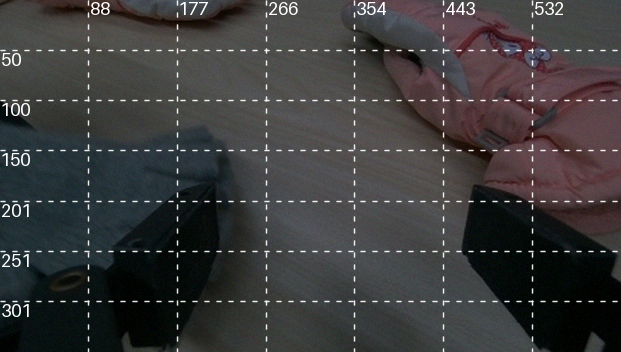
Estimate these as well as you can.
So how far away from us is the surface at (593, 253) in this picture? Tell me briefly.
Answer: Roughly 6.0 centimetres.
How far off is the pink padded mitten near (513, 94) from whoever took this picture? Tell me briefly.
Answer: About 14.7 centimetres from the camera.
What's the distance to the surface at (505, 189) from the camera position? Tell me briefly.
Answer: 13.8 centimetres from the camera.
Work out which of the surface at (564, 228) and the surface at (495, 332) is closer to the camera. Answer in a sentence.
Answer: I'd say the surface at (564, 228).
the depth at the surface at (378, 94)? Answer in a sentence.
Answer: Its depth is about 21.5 centimetres.
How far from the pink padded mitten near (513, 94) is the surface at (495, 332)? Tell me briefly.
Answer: About 10.4 centimetres apart.
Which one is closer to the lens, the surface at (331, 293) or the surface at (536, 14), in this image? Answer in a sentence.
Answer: The closer one is the surface at (331, 293).
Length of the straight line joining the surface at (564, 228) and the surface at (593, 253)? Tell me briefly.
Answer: Straight line: 0.9 centimetres.
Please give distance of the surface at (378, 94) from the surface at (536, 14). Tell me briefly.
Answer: Approximately 17.2 centimetres.
